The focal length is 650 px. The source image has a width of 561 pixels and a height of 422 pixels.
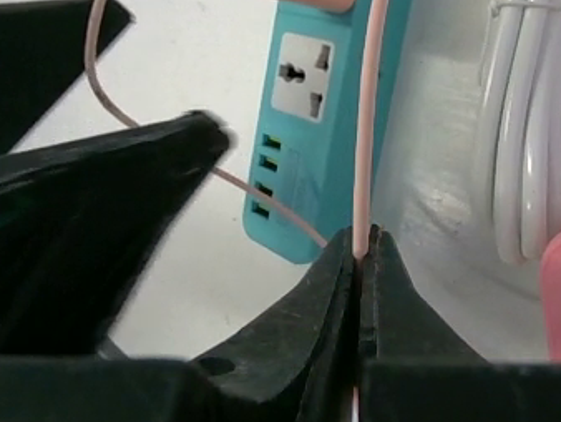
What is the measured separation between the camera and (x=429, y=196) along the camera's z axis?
26.2 centimetres

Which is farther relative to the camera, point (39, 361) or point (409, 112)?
point (409, 112)

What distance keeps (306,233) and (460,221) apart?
6.5 cm

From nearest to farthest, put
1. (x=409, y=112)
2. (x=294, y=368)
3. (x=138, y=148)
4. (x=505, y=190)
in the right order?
1. (x=294, y=368)
2. (x=138, y=148)
3. (x=505, y=190)
4. (x=409, y=112)

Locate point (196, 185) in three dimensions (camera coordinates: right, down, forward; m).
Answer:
(-0.021, -0.007, 0.173)

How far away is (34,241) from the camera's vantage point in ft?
0.515

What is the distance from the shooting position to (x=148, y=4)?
0.427m

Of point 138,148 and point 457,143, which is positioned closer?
point 138,148

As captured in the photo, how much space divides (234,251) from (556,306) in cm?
22.2

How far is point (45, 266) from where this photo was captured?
16.1cm

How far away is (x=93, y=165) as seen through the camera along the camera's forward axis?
0.511ft

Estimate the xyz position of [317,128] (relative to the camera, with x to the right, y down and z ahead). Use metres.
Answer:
(0.016, -0.034, 0.266)

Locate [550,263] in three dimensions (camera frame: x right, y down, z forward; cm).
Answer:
(7.3, 1.5, 16.9)

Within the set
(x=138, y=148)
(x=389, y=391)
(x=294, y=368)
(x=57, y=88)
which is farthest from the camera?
(x=57, y=88)

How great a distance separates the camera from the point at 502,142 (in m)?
0.189

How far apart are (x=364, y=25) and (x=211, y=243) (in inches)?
6.94

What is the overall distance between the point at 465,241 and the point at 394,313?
165 mm

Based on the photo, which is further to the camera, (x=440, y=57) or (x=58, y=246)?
(x=440, y=57)

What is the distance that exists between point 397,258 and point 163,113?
12.56 inches

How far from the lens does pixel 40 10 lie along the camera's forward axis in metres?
0.226

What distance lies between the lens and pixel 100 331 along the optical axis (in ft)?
0.566

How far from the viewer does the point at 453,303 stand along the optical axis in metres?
0.256

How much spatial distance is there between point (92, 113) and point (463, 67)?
1.065 ft
